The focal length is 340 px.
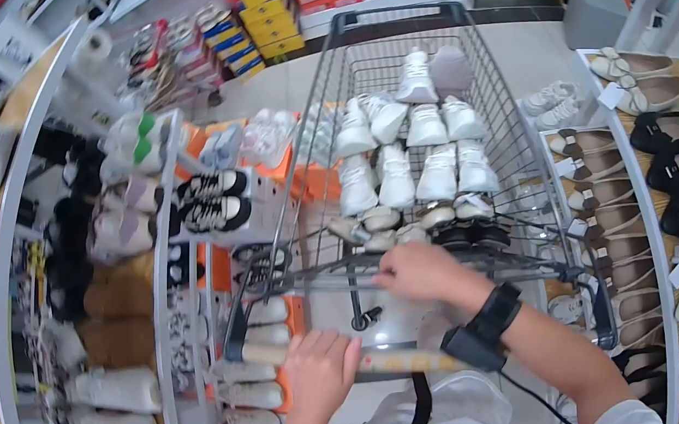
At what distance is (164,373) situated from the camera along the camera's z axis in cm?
56.6

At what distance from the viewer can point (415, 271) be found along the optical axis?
1.168 ft

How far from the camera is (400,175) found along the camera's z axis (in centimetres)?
78.5

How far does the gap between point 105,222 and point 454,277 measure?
2.233 feet

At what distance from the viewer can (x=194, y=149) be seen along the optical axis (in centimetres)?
122.3

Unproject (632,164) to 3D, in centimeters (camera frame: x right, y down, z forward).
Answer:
(55.8, -9.4, 45.6)

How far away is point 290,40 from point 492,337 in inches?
76.08

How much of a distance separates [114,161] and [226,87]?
135.1 centimetres

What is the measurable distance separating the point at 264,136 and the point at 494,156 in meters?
0.780

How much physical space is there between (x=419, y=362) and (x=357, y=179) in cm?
52.2

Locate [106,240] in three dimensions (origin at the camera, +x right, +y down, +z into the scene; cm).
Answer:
(-49.6, 5.9, 58.5)

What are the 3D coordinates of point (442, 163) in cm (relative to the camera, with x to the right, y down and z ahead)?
(23.5, -11.3, 74.2)

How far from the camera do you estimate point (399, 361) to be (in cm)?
35.2

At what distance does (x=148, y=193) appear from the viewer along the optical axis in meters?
0.635

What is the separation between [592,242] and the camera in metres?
0.719

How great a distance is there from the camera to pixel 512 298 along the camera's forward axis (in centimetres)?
30.3

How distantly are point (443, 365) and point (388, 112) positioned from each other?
0.608m

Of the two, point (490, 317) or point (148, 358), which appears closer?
point (490, 317)

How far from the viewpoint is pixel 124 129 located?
68.4 cm
